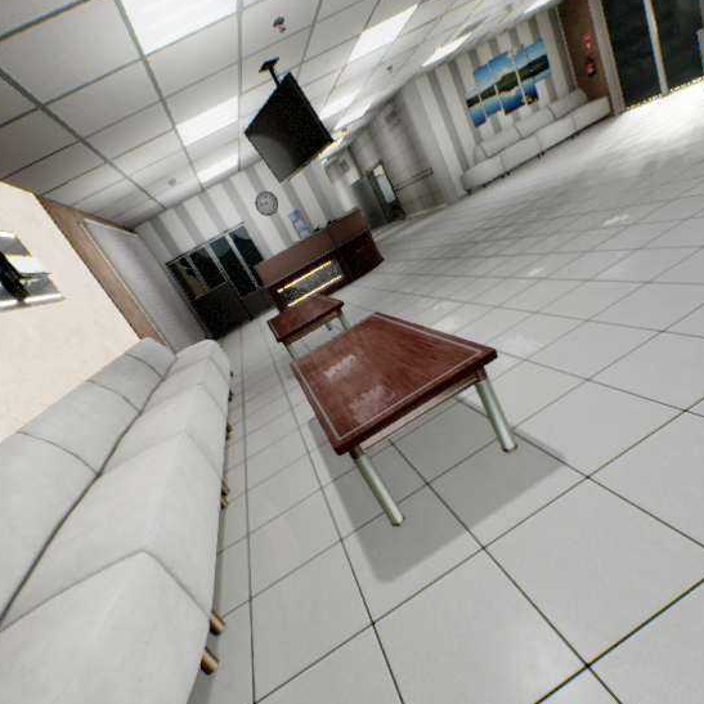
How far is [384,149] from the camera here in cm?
1432

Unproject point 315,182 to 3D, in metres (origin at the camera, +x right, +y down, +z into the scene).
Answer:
(-0.96, -4.47, 11.19)

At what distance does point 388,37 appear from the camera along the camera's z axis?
6980 millimetres

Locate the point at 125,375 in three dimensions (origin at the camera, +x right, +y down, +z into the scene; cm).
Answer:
(-227, 25, 413)

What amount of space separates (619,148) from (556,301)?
6120mm

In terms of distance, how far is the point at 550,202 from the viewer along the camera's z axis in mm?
6263

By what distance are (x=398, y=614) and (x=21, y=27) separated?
13.7ft

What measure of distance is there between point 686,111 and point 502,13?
4.61 m

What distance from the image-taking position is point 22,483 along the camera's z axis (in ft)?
6.76

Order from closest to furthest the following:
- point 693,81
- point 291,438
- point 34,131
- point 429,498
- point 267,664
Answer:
point 267,664, point 429,498, point 291,438, point 34,131, point 693,81

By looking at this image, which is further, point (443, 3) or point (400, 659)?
point (443, 3)

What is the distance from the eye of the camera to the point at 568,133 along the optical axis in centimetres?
1184

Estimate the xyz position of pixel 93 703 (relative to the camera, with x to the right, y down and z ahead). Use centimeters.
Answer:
(-73, 99, 111)

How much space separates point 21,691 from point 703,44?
449 inches

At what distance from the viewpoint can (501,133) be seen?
12121 millimetres

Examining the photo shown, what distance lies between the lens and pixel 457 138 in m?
12.0

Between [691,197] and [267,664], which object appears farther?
[691,197]

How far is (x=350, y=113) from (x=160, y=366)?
353 inches

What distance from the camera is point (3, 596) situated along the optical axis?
61.3 inches

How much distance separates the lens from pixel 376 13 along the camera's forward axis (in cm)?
579

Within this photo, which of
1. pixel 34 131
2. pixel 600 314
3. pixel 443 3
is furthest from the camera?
pixel 443 3

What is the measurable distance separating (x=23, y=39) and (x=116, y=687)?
394 centimetres

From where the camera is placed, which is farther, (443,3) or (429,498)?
(443,3)
